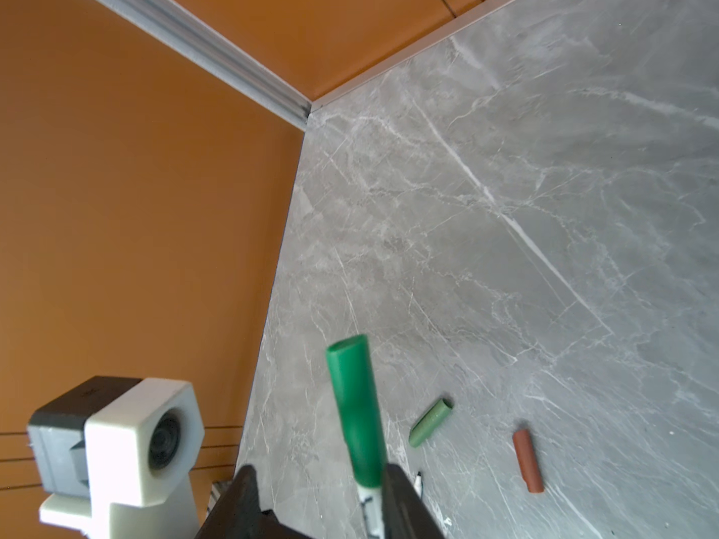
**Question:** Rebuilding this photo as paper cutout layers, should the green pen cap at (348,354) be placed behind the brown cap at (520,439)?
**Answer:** no

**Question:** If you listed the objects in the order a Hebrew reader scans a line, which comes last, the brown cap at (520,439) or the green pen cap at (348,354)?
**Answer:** the green pen cap

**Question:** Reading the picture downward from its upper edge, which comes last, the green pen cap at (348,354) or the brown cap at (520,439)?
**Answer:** the brown cap

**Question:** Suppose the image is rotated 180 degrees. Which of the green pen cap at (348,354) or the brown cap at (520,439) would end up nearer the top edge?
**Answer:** the brown cap

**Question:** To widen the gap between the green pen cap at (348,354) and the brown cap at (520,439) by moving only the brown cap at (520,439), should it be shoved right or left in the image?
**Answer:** right

